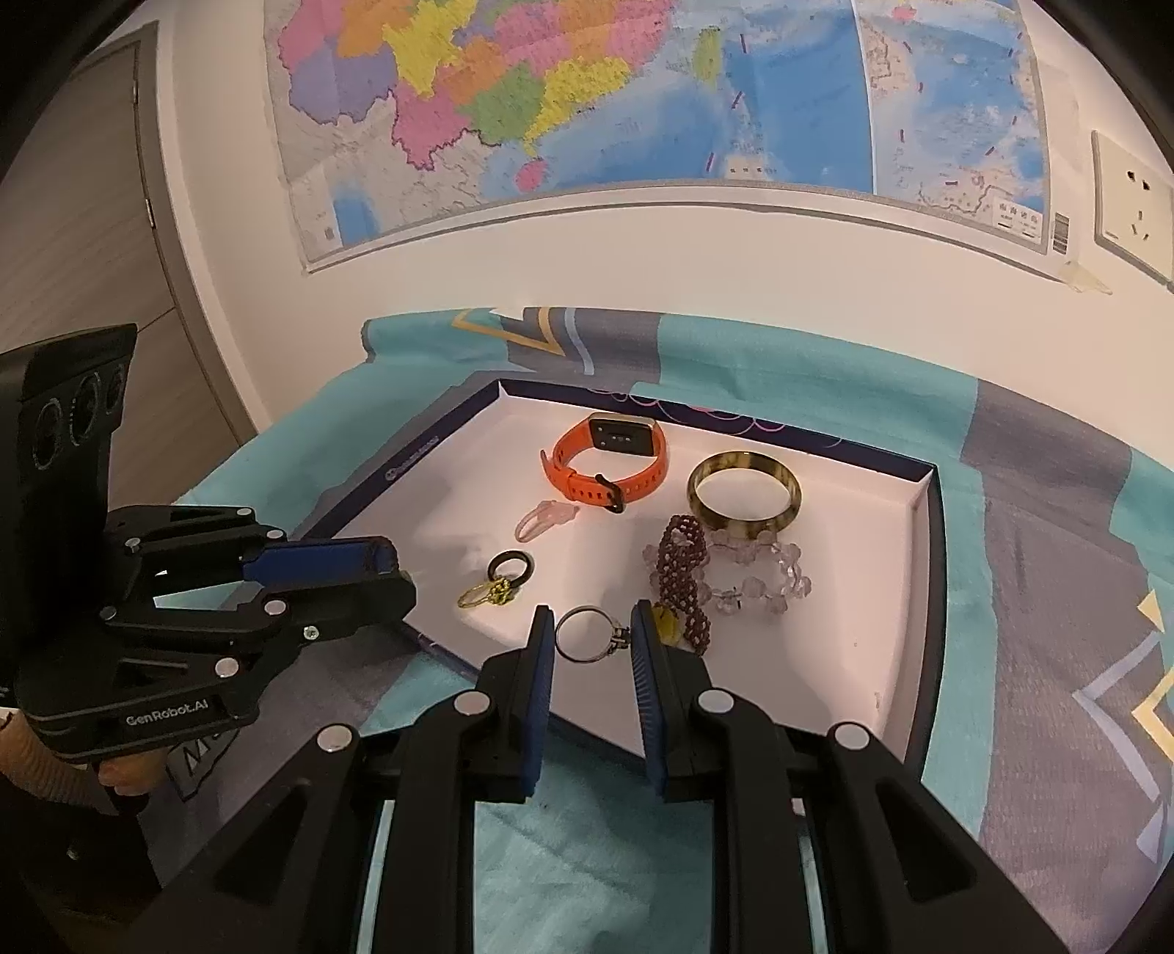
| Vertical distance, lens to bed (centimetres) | 16.5 |
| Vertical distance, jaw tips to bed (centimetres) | 5.2 |
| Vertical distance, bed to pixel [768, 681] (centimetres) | 0.0 |
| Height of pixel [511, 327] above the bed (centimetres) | 2.7 |
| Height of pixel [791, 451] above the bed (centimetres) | 1.5 |
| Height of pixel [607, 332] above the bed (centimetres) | 2.8 |
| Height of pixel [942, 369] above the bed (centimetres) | 4.1 |
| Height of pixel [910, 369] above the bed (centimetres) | 3.6 |
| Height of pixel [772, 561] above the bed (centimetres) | 0.0 |
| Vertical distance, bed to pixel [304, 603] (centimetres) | 7.9 |
